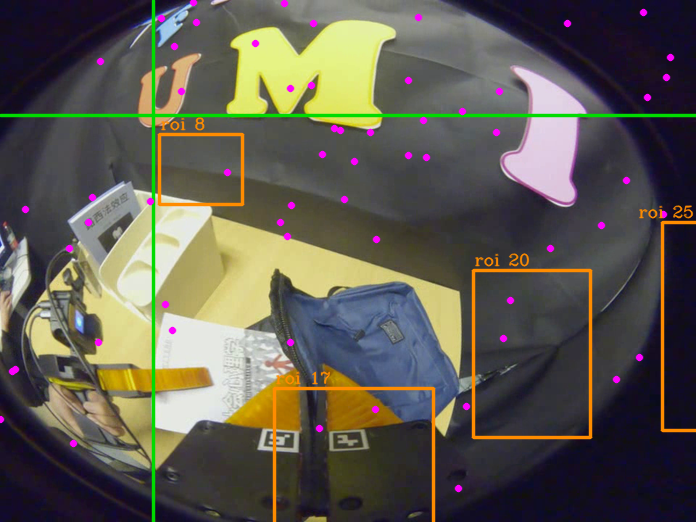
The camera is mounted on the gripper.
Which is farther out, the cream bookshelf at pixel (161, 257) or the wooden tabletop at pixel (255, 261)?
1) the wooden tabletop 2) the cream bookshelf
1) the wooden tabletop
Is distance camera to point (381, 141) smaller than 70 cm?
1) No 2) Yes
2) Yes
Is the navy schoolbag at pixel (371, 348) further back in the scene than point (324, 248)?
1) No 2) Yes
1) No
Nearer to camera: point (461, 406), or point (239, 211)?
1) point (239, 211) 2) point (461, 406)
1) point (239, 211)
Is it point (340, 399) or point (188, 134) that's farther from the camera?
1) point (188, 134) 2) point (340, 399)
1) point (188, 134)
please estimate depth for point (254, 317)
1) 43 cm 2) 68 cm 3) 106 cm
1) 43 cm
